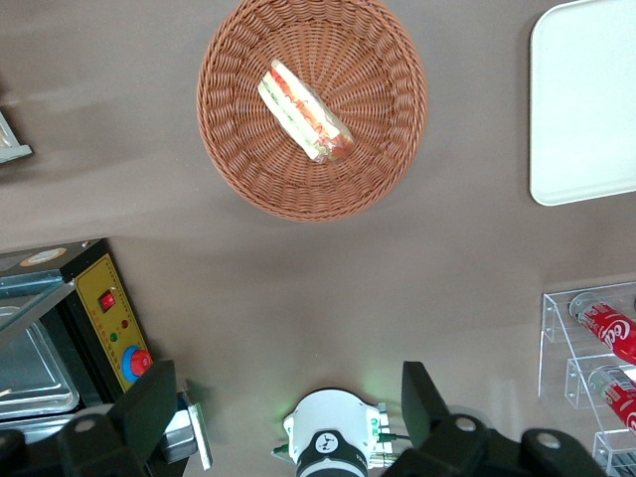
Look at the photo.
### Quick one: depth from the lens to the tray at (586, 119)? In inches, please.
Approximately 21.2 in

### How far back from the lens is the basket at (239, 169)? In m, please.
Approximately 0.540 m

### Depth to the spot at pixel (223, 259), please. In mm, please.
Approximately 637 mm

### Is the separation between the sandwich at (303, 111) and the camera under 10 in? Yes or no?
No

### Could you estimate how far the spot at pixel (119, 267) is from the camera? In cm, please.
Approximately 64.7 cm

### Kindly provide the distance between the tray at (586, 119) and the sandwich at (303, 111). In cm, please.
Approximately 40.4 cm

